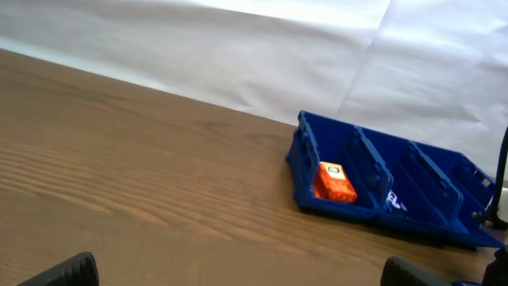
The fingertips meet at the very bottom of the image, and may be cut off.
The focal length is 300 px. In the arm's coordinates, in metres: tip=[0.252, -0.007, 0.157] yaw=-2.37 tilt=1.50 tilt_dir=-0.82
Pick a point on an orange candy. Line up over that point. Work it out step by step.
Orange candy: pixel (333, 187)
Where the gripper would land: below the image
Gap right in the image ≈ 0.149 m
Gap up in the image ≈ 0.258 m
Image right, in the arm's axes = (cos(yaw), sin(yaw)) = (cos(-2.37), sin(-2.37)) = (-0.717, -0.697)
Image up, in the arm's axes = (-sin(yaw), cos(yaw)) = (0.697, -0.717)
Move = gap right · image right + gap up · image up = 0.149 · (-0.717, -0.697) + 0.258 · (0.697, -0.717) = (0.073, -0.289) m
New position = tip + move = (0.252, -0.007) + (0.073, -0.289) = (0.325, -0.296) m
Length of the move = √(0.073² + (-0.289)²) = 0.298 m
Lined up already (within 0.02 m)? 0.298 ≥ 0.02, so no
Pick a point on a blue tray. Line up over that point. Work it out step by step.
Blue tray: pixel (423, 188)
Where the gripper would land: below the image
Gap right in the image ≈ 0.298 m
Gap up in the image ≈ 0.305 m
Image right, in the arm's axes = (cos(yaw), sin(yaw)) = (cos(-2.37), sin(-2.37)) = (-0.717, -0.697)
Image up, in the arm's axes = (-sin(yaw), cos(yaw)) = (0.697, -0.717)
Move = gap right · image right + gap up · image up = 0.298 · (-0.717, -0.697) + 0.305 · (0.697, -0.717) = (-0.001, -0.426) m
New position = tip + move = (0.252, -0.007) + (-0.001, -0.426) = (0.251, -0.433) m
Length of the move = √((-0.001)² + (-0.426)²) = 0.426 m
Lined up already (within 0.02 m)? 0.426 ≥ 0.02, so no
